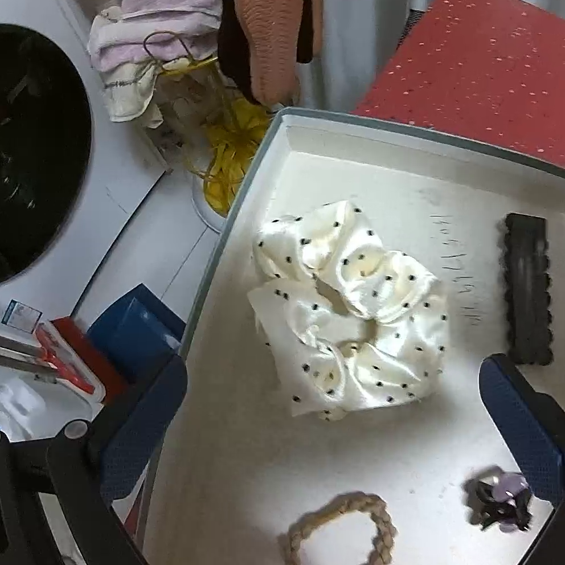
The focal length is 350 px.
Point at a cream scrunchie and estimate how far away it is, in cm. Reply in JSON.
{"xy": [373, 310], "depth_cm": 14.1}
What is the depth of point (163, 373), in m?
0.089
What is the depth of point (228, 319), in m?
0.167
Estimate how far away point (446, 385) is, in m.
0.154
